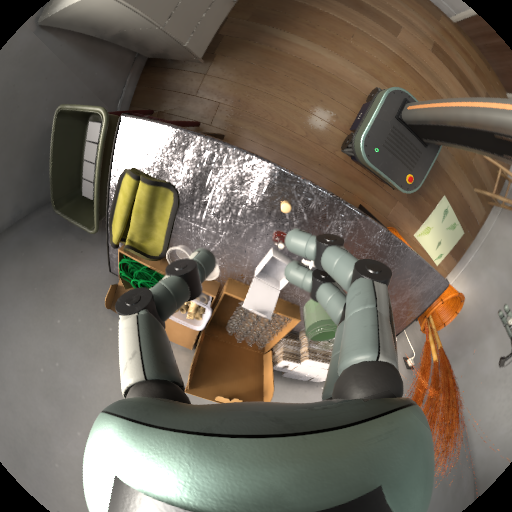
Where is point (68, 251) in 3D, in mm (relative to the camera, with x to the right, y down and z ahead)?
(-691, -17, 497)

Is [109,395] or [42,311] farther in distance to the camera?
[42,311]

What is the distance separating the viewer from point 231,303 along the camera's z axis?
1.687ft

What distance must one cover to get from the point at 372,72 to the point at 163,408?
1.354 metres

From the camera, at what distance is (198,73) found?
28.34 inches

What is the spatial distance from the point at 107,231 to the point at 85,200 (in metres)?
0.385

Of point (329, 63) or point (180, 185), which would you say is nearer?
point (180, 185)

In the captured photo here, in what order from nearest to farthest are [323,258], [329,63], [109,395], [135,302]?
[135,302], [323,258], [109,395], [329,63]

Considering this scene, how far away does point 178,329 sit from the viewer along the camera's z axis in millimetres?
482

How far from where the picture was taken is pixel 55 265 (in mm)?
429

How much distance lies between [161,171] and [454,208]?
1796 millimetres

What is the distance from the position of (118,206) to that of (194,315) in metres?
0.327

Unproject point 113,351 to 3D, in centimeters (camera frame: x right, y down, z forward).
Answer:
(-36.6, 24.5, 37.5)

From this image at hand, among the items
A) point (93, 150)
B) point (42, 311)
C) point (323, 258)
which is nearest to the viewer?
point (323, 258)

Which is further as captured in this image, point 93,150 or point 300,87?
point 300,87

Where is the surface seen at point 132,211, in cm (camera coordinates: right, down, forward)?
(-28.6, -10.3, 38.9)

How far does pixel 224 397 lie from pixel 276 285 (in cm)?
29.7

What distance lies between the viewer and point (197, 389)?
36.7cm

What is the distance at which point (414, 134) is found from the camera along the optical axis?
576 millimetres

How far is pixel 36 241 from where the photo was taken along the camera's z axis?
1.397 feet

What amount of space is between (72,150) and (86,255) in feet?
1.387

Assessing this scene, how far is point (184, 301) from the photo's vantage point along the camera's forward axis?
97mm

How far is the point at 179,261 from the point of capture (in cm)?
10.9
